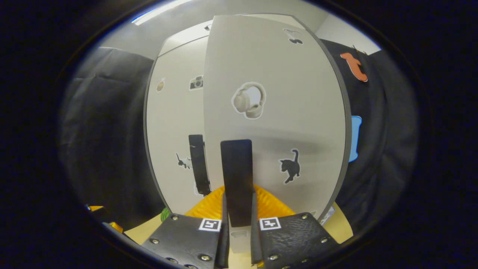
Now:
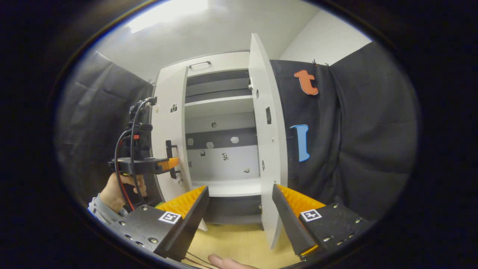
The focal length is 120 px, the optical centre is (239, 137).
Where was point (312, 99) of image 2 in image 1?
[363, 87]
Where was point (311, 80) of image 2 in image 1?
[358, 65]
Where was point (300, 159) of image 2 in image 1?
[350, 159]
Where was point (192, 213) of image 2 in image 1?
on the gripper
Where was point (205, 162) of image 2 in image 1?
hidden
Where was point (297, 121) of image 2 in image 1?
[351, 112]
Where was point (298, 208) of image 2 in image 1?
on the gripper
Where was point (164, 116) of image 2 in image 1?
[182, 90]
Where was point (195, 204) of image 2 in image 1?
on the gripper
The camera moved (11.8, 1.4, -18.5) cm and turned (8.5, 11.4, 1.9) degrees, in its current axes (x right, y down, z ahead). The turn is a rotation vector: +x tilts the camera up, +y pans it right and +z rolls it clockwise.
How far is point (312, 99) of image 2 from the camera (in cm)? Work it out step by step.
Match in image 1: (363, 87)
Lens distortion: too large to triangulate
Depth ≈ 70.1 cm
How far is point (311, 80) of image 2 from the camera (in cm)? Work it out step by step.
Match in image 1: (358, 65)
Lens distortion: too large to triangulate
Depth ≈ 69.4 cm
